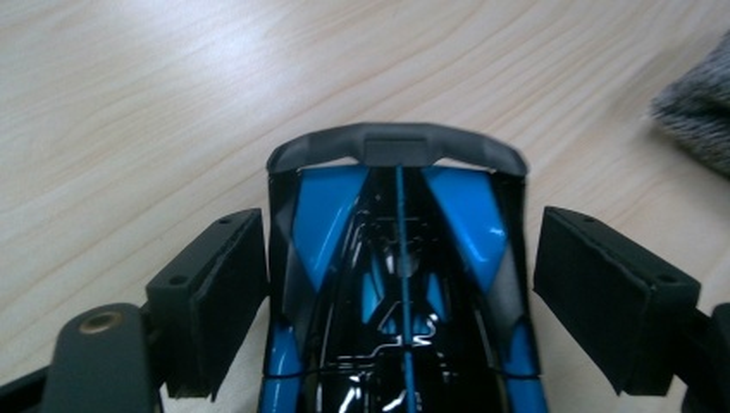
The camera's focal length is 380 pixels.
1. For this image, determine the depth of the surface at <107, 228>. Use mm.
About 123 mm.
2. Work out how far the surface at <405, 205> is from the camera's viewpoint. Use mm.
About 95 mm.
3. Would you say the surface at <78, 308> is behind the surface at <534, 100>, depth-wise, from the camera's view?
No.
